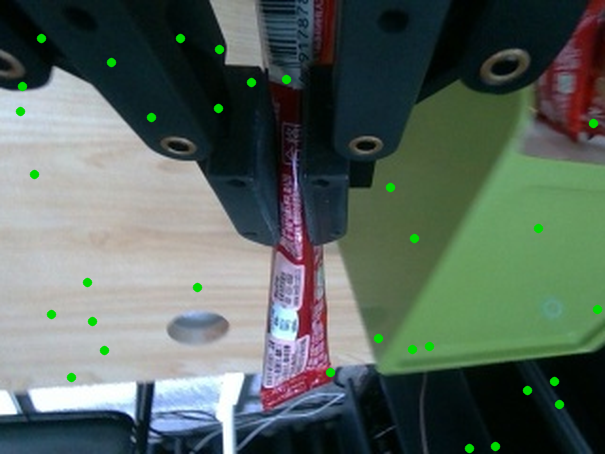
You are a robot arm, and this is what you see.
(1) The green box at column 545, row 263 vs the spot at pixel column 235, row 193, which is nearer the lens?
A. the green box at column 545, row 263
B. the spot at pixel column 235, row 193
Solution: B
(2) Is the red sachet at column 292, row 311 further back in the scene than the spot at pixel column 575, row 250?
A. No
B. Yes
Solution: A
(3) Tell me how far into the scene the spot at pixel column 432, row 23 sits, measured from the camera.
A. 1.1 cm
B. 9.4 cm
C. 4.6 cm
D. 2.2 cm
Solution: C
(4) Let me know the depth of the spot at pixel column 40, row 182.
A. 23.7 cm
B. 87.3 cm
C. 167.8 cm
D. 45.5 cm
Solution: A
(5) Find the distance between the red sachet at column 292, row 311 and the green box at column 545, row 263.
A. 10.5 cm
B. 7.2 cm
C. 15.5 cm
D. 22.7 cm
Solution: A
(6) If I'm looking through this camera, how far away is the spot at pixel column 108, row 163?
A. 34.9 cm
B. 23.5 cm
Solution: B
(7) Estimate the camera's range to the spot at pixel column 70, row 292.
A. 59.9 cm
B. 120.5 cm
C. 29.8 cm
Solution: C
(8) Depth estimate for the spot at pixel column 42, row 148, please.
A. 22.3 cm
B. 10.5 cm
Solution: A
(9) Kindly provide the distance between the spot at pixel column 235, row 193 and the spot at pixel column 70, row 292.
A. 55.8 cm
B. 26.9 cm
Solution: B
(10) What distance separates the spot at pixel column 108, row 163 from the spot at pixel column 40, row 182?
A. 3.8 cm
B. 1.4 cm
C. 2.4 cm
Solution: A
